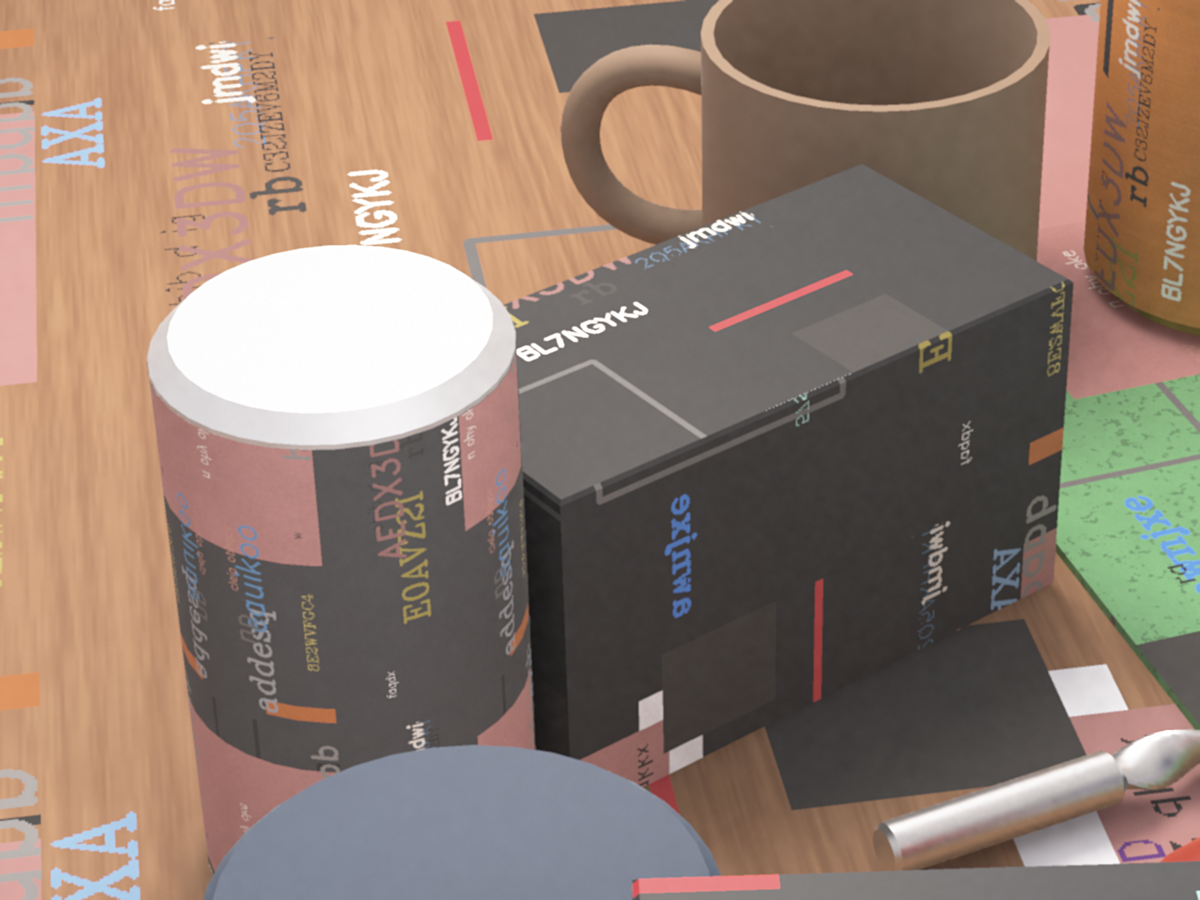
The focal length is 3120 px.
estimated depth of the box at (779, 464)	618 millimetres
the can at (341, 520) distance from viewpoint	540 millimetres
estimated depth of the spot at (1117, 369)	763 millimetres
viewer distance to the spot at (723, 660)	634 millimetres
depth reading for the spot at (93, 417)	761 millimetres
